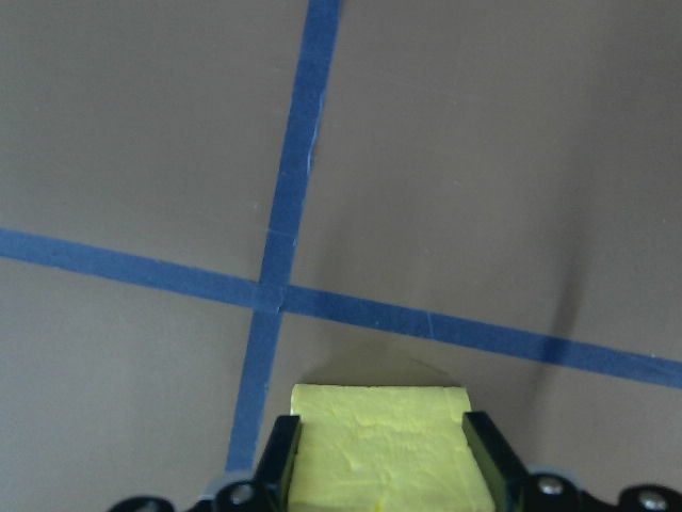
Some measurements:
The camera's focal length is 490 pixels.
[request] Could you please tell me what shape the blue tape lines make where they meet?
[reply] A cross
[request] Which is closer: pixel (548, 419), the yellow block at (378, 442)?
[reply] the yellow block at (378, 442)
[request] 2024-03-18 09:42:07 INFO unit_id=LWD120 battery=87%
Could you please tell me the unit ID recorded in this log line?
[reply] LWD120
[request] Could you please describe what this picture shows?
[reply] A black gripper holds a yellow, slightly wrinkled object above a plain greyish-brown surface marked with crossing strips of blue tape.
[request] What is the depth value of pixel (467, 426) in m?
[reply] 0.144 metres
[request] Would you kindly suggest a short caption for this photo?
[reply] Gripper holding a yellow object over blue tape
